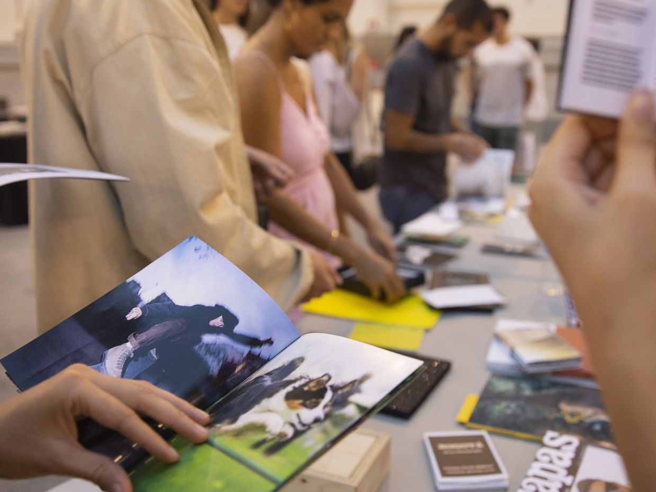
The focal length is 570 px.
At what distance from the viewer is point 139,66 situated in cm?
90

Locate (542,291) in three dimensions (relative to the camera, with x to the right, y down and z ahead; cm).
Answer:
(72, 15, 186)

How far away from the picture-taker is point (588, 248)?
39 centimetres

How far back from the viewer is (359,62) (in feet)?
15.0

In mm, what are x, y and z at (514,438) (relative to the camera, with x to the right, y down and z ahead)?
(349, 359, 1053)

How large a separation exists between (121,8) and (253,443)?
723 millimetres

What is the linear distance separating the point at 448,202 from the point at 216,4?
2.09m

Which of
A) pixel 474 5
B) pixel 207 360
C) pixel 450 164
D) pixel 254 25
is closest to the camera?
pixel 207 360

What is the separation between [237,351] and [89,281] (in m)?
0.48

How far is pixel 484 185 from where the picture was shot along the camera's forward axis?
10.1 feet

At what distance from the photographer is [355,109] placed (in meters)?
4.04

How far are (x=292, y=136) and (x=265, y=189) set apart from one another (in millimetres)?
325

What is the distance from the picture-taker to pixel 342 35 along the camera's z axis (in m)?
4.17

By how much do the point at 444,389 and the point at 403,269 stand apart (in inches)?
26.9

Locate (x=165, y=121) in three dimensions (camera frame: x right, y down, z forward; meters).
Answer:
(-0.25, -0.19, 0.90)

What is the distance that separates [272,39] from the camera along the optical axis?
5.58ft

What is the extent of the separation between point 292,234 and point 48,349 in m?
1.19

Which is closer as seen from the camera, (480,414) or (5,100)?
(480,414)

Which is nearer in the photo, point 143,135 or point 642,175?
point 642,175

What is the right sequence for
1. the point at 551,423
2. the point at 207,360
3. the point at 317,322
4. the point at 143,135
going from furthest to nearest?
the point at 317,322, the point at 551,423, the point at 143,135, the point at 207,360

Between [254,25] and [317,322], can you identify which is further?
[254,25]

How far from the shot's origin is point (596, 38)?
16.2 inches

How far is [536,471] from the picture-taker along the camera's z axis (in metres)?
0.94
